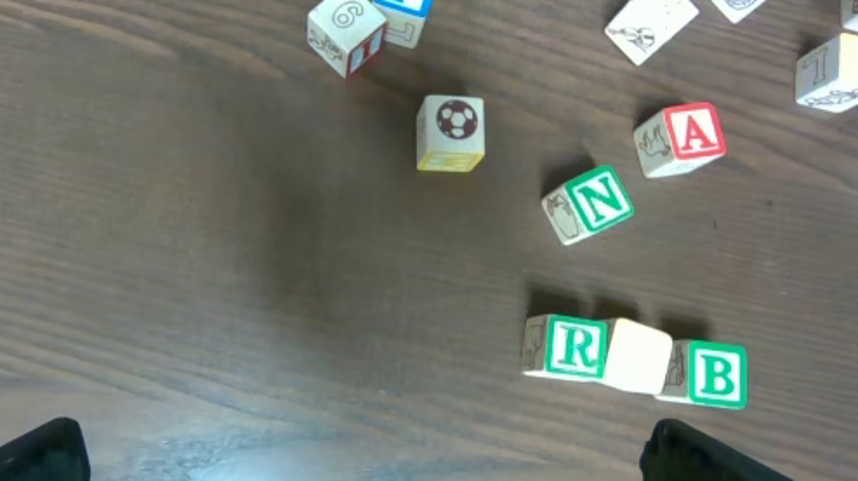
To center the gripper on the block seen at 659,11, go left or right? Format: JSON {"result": "right"}
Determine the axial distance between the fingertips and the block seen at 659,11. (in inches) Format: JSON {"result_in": 10.4}
